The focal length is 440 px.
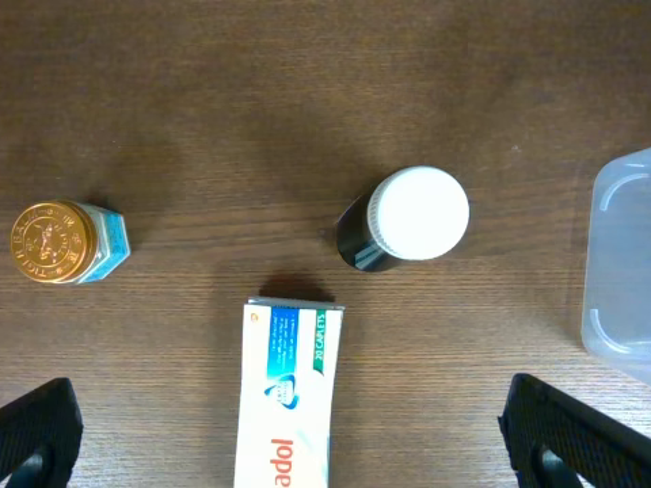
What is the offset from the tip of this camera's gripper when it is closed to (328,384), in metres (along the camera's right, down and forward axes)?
(0.009, 0.036, 0.126)

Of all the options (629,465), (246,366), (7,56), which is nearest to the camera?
(629,465)

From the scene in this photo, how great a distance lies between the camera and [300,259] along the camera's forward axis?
0.824 ft

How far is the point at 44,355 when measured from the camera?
0.814ft

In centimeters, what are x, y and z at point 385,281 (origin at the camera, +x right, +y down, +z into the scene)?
(3.4, 2.1, 25.2)

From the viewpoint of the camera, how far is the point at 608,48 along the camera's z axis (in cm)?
25.4

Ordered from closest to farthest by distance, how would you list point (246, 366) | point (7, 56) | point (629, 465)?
point (629, 465) < point (246, 366) < point (7, 56)

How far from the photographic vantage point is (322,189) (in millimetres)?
251

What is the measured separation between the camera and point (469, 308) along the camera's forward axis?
25.4cm

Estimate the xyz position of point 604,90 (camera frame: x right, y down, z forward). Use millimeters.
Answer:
(155, -86, 254)

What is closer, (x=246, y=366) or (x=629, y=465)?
(x=629, y=465)

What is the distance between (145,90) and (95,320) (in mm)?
138

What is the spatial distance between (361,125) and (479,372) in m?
0.155

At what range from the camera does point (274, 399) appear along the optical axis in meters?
0.219

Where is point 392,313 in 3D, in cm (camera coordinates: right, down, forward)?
(3.8, 4.0, 25.3)

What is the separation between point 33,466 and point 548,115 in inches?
10.84

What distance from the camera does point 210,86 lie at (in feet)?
0.818

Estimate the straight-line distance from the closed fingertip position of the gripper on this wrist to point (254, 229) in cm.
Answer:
16.5

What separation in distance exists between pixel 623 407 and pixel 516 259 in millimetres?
103

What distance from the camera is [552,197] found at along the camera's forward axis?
0.254m

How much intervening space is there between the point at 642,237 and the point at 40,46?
0.347 metres

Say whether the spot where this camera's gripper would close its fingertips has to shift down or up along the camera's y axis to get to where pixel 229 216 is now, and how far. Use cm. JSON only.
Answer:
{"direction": "up", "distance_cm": 5.0}

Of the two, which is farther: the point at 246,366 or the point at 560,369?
the point at 560,369

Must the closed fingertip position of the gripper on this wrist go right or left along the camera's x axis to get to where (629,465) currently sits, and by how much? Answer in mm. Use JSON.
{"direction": "right", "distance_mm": 50}

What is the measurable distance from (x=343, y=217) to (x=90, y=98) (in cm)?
16.5

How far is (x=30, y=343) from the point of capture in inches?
9.76
